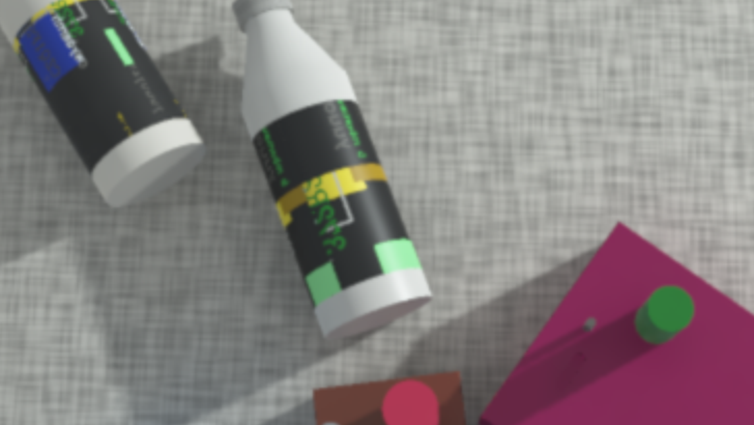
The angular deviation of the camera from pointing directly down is 12°.
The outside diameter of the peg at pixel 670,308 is 2.1 centimetres.
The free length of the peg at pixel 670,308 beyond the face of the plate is 4.5 centimetres.
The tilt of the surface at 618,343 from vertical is 90°.
